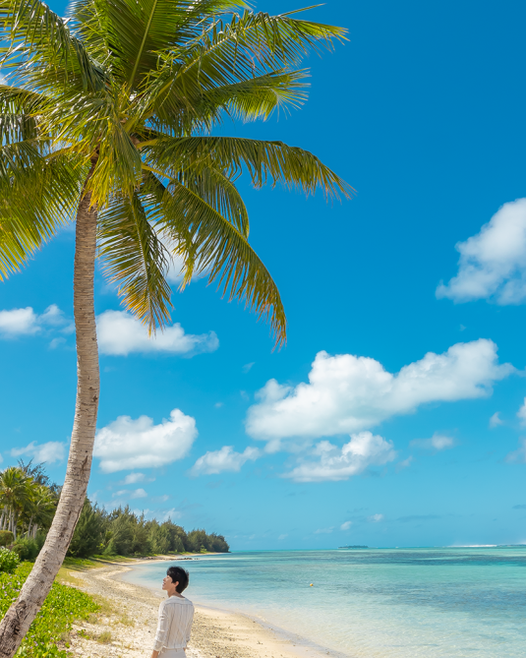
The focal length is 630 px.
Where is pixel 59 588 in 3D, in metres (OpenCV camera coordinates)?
(-6.05, 7.69, 18.28)

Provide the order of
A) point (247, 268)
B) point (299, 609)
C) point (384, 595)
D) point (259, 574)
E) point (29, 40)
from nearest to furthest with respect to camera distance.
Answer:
1. point (29, 40)
2. point (247, 268)
3. point (299, 609)
4. point (384, 595)
5. point (259, 574)

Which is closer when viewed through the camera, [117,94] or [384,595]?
[117,94]

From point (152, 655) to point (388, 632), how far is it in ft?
50.3

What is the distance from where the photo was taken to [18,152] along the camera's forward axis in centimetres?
760

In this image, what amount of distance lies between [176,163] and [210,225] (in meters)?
0.89

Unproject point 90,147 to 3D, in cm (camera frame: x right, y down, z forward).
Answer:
(-188, -197, 689)

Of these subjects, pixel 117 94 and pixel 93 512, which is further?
pixel 93 512

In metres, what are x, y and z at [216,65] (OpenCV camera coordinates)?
(-0.58, -3.26, 7.90)

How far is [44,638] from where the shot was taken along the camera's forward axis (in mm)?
9524

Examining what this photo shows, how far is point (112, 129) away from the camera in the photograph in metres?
6.15

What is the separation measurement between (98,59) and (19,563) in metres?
22.7

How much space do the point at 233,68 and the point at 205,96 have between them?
49 centimetres

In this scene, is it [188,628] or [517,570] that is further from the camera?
[517,570]

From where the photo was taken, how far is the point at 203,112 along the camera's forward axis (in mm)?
8302

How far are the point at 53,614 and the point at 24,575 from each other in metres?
7.29

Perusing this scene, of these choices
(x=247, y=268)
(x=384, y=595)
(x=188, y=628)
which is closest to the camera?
(x=188, y=628)

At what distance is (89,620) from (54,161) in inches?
452

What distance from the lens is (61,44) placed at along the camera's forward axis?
6.90 metres

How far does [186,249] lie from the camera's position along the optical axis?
8.50 meters

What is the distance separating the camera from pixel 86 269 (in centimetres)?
733

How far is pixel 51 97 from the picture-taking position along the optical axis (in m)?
7.36

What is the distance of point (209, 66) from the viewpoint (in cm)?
788
